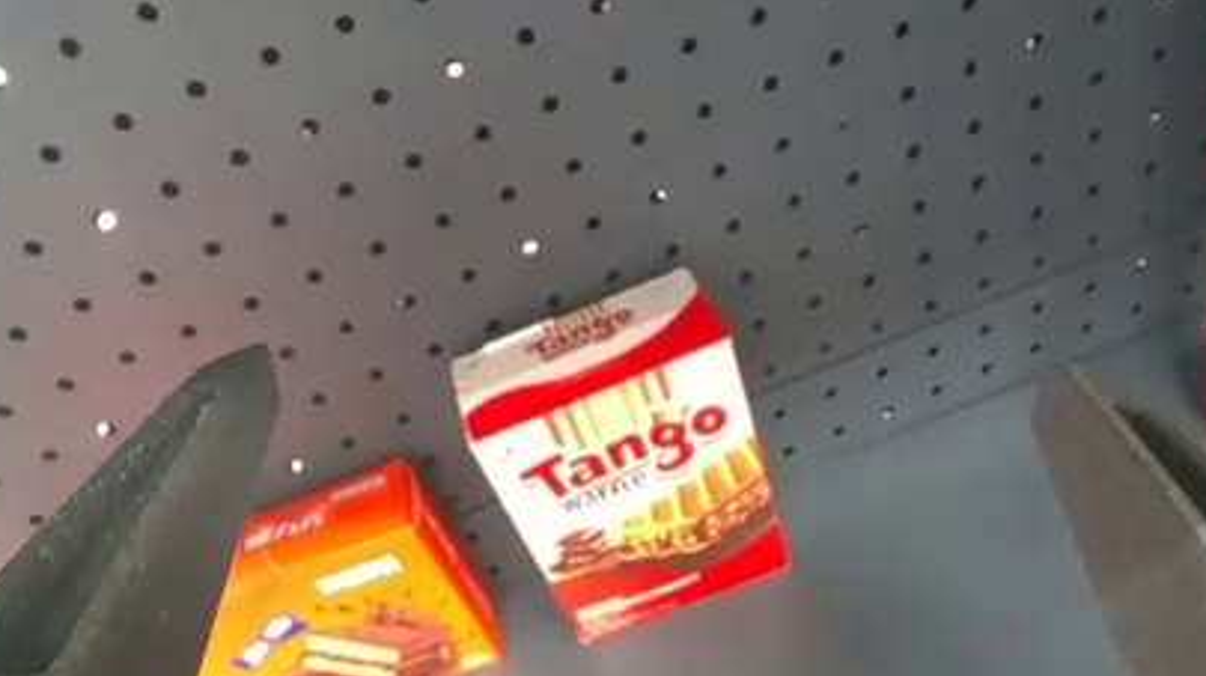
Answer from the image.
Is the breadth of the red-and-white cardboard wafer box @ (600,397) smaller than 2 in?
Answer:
No
